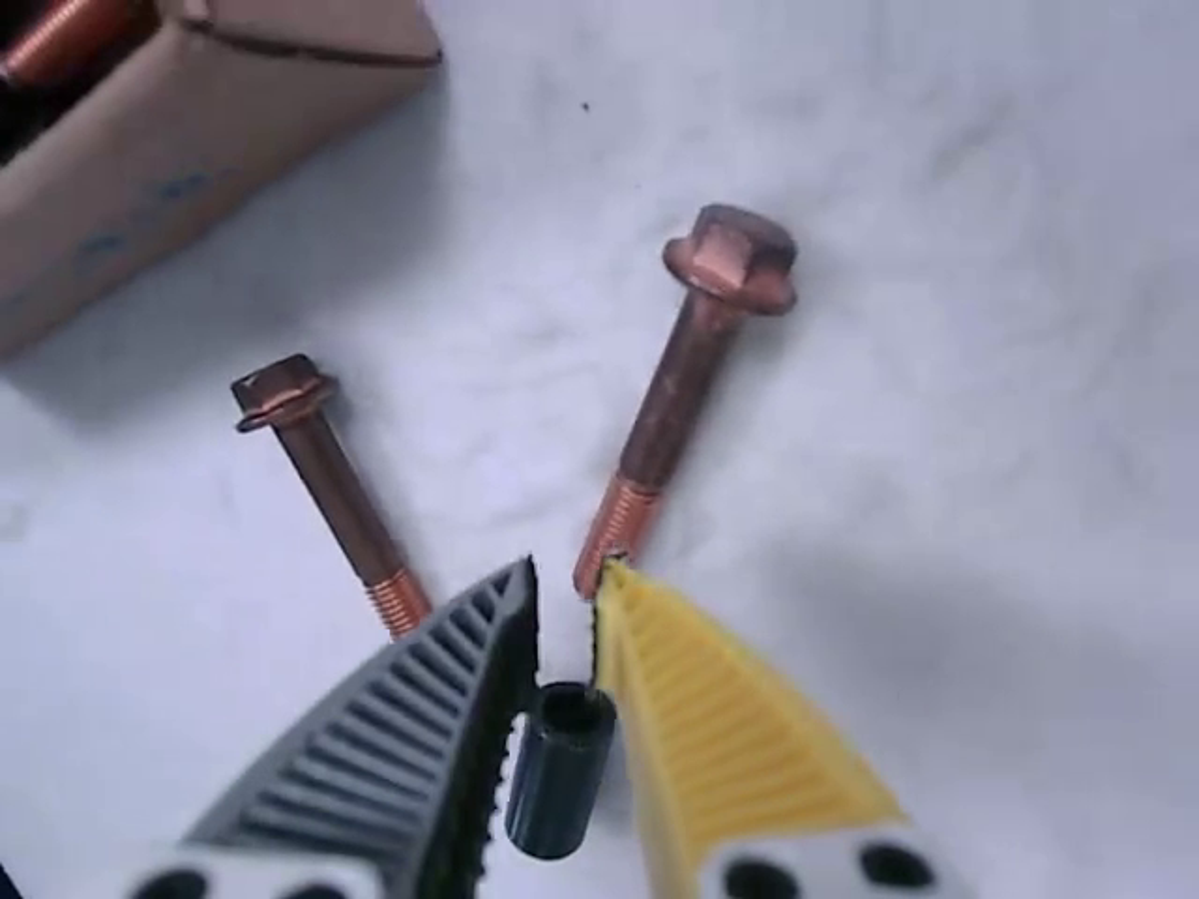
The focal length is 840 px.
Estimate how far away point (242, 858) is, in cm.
7.5
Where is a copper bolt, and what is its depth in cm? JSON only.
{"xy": [686, 405], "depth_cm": 13.6}
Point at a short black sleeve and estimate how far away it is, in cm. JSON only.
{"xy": [559, 770], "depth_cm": 16.4}
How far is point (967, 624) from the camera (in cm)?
13.9
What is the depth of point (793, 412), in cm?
13.7
